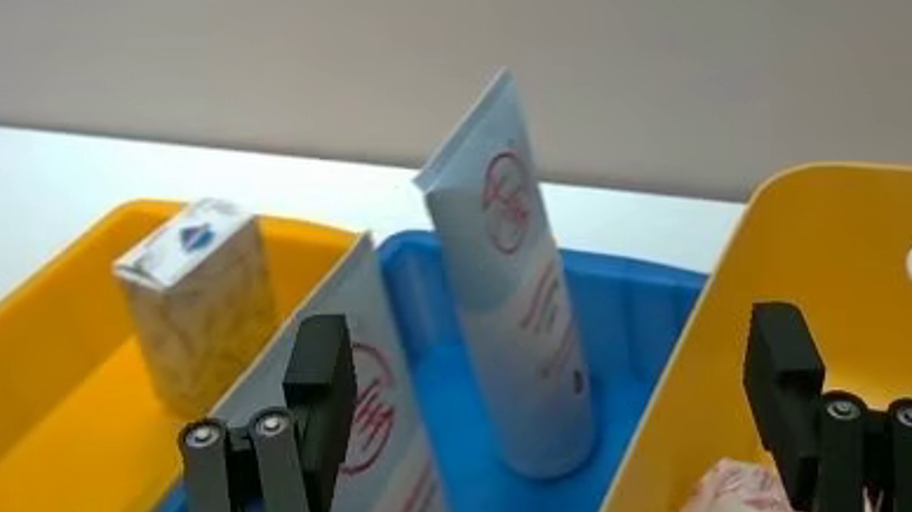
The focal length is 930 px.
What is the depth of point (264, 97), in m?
0.65
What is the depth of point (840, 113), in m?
0.49
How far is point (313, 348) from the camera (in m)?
0.17
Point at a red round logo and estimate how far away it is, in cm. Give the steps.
Pixel: (504, 186)
Endpoints: (506, 151), (506, 252)
Span in the image = 252 − 151 = 101 px
Actual span ≈ 3.6 cm
Distance = focal length × actual span / span in the image = 930 × 3.6 / 101 = 33.1 cm
